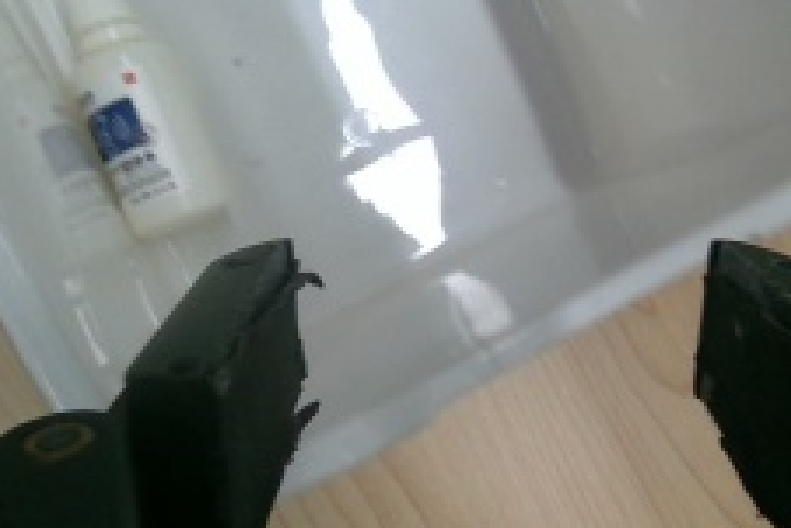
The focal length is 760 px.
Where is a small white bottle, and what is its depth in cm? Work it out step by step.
Location: (134, 96)
Endpoints: (83, 109), (184, 70)
Span in pixels = sqrt((184 - 83)^2 + (109 - 70)^2) = 108 px
Actual span ≈ 3.3 cm
Distance from the camera = focal length * actual span / span in pixels = 760 * 3.3 / 108 = 23.2 cm
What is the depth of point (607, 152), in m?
0.27
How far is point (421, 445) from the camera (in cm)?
26.1
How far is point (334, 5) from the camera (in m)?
0.26
